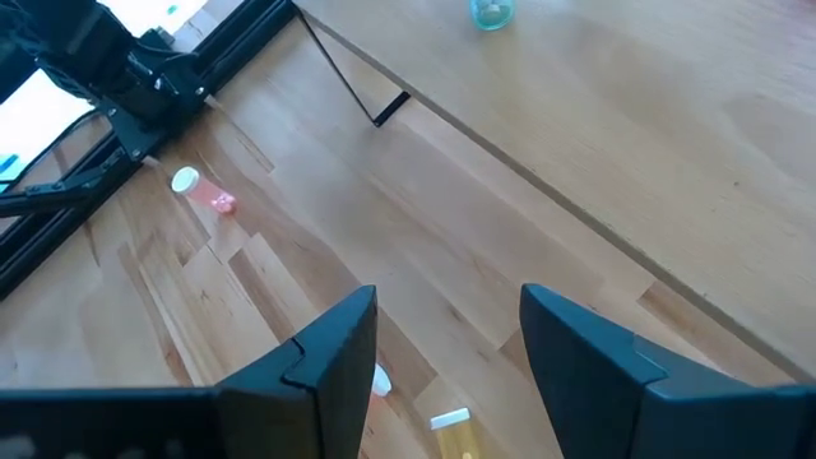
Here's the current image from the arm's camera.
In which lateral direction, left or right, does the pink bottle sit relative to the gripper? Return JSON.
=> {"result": "left"}
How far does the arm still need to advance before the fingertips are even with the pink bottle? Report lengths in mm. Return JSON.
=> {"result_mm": 281}
